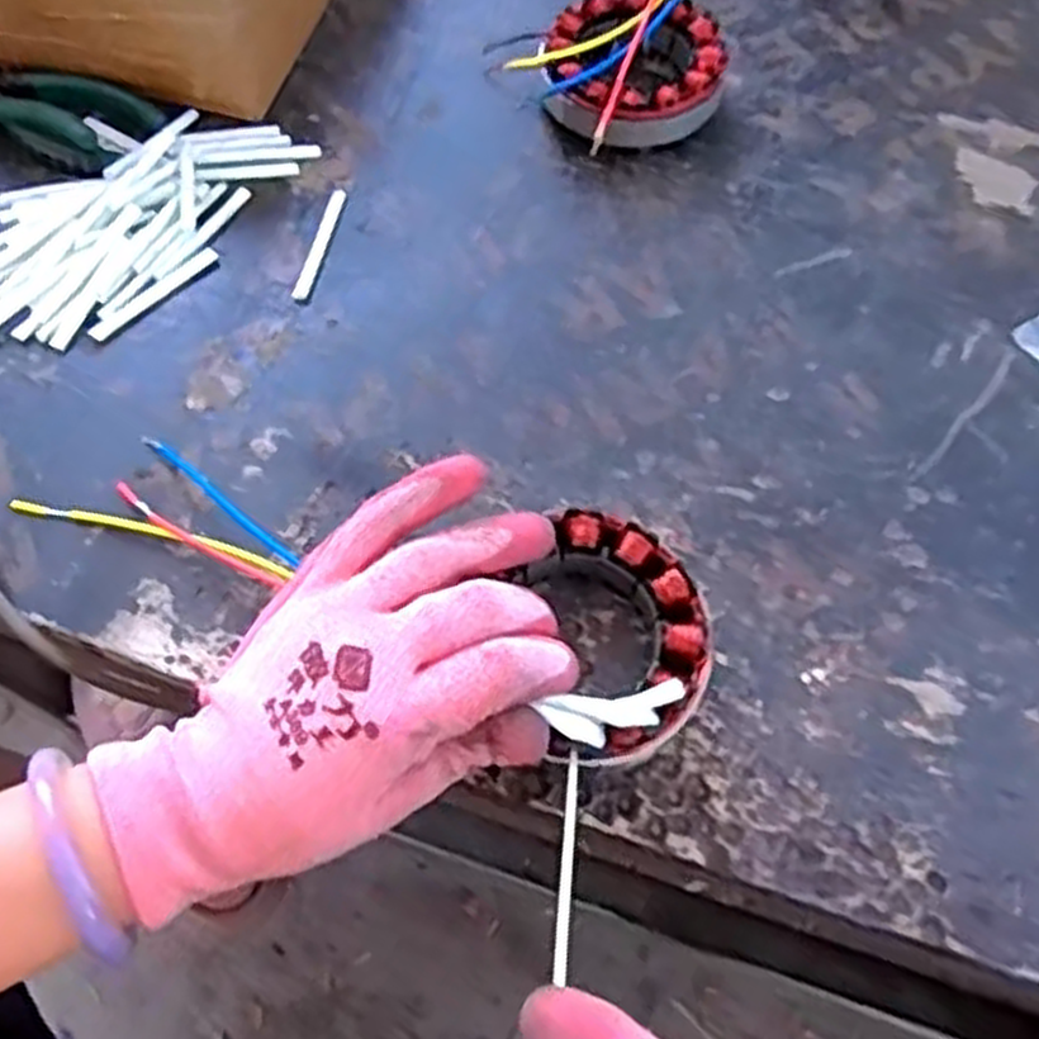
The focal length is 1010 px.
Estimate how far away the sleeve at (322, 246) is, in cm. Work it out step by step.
Endpoints: (343, 189), (297, 304)
Real size: about 5.7 cm
Size in pixels = sqrt((343 - 297)^2 + (304 - 189)^2) = 124 px
Depth = focal length * real size / size in pixels = 1010 * 5.7 / 124 = 46.4 cm
